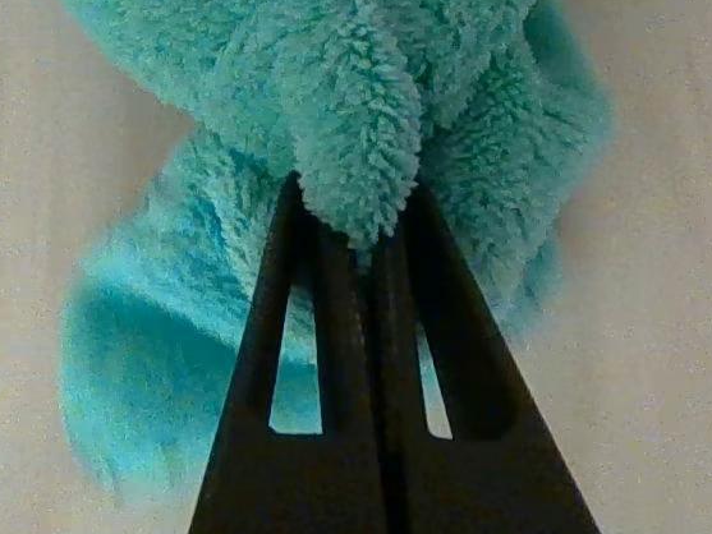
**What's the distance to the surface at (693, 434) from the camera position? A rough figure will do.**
About 6 in.

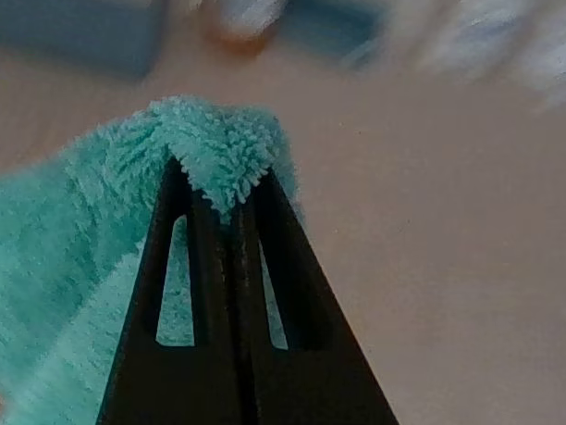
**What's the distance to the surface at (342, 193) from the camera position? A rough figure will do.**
About 20 in.

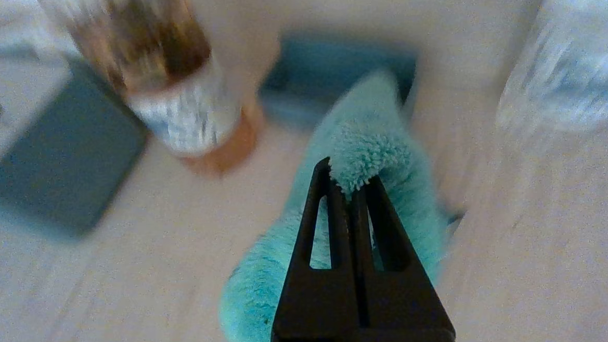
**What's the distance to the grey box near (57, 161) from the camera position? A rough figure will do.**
About 9 in.

